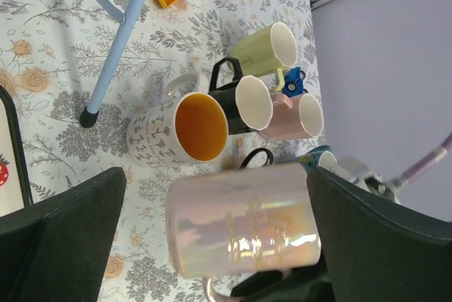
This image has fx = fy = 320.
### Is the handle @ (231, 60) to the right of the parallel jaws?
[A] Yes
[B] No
A

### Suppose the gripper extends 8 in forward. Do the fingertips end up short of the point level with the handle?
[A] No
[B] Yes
B

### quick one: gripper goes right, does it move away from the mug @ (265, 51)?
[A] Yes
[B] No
B

